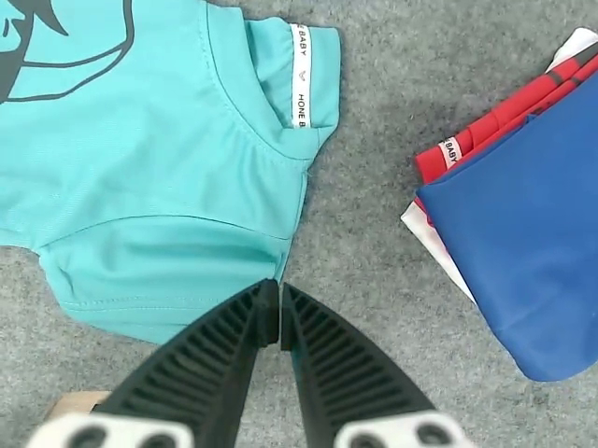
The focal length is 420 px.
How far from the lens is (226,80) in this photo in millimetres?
231

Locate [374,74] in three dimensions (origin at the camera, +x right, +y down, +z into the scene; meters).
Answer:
(0.041, -0.093, 0.260)

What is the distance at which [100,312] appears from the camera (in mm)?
247

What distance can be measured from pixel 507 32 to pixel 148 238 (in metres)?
0.256

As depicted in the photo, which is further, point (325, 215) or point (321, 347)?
point (325, 215)

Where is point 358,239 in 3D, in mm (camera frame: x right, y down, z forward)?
(33, 10, 275)

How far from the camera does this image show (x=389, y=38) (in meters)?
0.258

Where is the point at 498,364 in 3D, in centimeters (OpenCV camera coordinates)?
(13.7, 10.1, 30.4)

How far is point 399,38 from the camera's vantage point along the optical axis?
259 mm

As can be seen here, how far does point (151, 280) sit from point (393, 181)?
0.527 ft

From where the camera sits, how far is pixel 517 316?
0.237m

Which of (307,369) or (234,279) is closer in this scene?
(307,369)

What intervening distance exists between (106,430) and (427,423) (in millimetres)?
55

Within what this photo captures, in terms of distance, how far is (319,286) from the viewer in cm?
27.5

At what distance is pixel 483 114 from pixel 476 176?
6.8 centimetres

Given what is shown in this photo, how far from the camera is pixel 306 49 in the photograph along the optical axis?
0.770ft

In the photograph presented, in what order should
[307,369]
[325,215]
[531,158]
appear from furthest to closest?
[325,215] > [531,158] > [307,369]

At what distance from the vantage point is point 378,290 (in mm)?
282

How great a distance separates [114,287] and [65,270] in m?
0.027

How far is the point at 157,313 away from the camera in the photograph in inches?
10.09

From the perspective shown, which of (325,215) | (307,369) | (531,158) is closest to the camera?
(307,369)

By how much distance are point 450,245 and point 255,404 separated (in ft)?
0.531

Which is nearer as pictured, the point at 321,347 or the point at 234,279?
the point at 321,347
